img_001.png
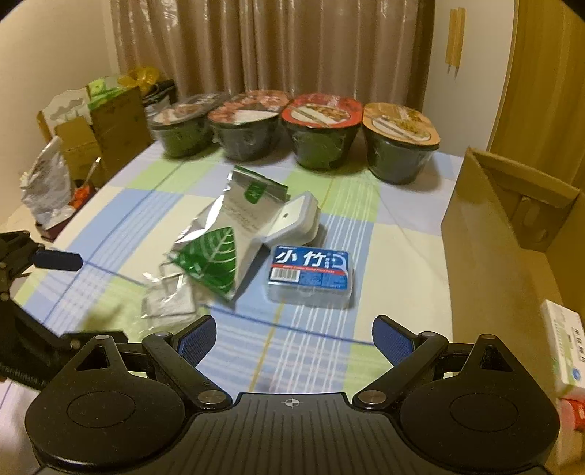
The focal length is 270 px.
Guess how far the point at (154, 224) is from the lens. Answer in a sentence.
The distance from the camera to the point at (154, 224) is 36 cm.
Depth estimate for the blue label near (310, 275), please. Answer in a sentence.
The estimated depth of the blue label near (310, 275) from the camera is 26 cm.
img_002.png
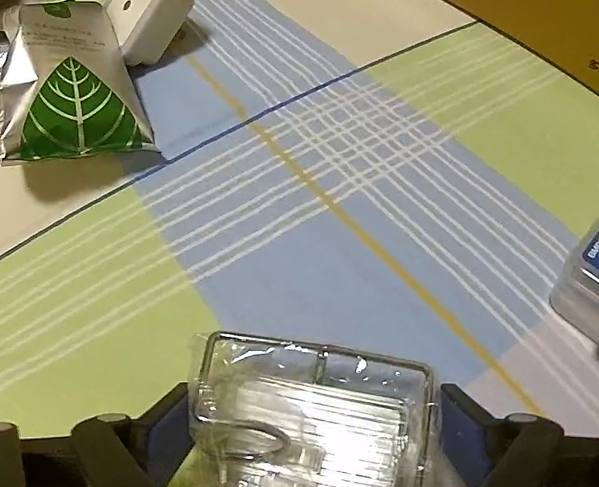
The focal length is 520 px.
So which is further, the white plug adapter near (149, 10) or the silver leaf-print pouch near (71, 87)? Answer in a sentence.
When the white plug adapter near (149, 10) and the silver leaf-print pouch near (71, 87) are compared by camera distance, the farther is the white plug adapter.
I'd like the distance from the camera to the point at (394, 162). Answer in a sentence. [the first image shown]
Relative to the camera, the point at (394, 162) sits at a depth of 38 cm.
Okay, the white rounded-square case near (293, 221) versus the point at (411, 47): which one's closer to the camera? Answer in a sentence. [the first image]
Of the two, the white rounded-square case near (293, 221) and the point at (411, 47), the one nearest the camera is the white rounded-square case near (293, 221).
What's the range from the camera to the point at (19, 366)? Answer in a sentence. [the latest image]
The scene depth at the point at (19, 366) is 19 cm.
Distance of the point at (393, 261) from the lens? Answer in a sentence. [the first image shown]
The camera is separated from the point at (393, 261) by 31 cm.
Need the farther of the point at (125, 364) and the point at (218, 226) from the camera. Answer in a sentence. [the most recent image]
Of the point at (125, 364) and the point at (218, 226), the one with the larger depth is the point at (218, 226).
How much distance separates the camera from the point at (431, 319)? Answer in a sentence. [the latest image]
The scene depth at the point at (431, 319) is 19 cm.
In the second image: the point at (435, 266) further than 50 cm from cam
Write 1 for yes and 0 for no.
0
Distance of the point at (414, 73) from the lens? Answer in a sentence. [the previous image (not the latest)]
Relative to the camera, the point at (414, 73) sits at a depth of 101 cm.
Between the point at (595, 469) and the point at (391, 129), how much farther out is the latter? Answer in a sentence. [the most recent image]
With the point at (595, 469) set to zero depth, the point at (391, 129) sits at 18 cm.
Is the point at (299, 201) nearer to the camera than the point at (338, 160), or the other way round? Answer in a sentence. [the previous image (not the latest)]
Of the point at (299, 201) and the point at (338, 160), the one nearer the lens is the point at (299, 201).
